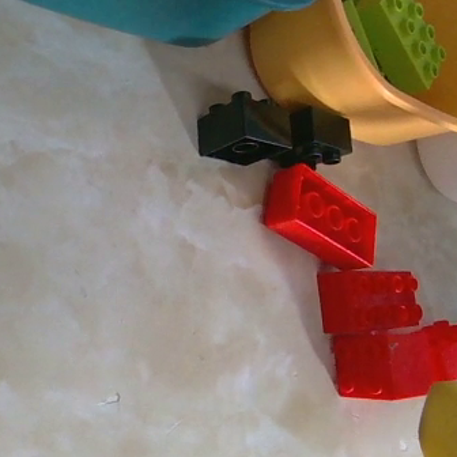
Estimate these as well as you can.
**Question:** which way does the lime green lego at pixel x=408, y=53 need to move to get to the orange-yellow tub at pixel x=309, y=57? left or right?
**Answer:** left

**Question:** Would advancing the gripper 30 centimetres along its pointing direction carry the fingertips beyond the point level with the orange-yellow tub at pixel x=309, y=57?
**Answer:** Yes.

